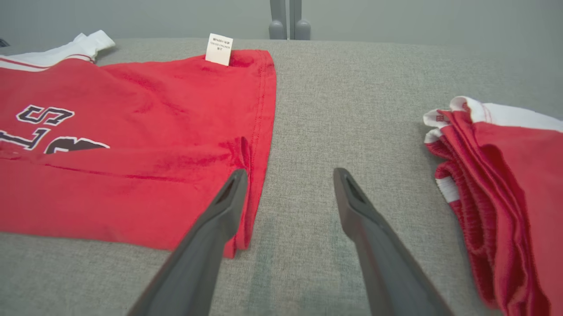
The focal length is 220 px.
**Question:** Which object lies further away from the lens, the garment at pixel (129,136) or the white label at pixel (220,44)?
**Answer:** the white label

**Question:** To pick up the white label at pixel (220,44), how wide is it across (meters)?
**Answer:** 0.027 m

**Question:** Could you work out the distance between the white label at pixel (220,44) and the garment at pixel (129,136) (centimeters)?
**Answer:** 13.8 cm

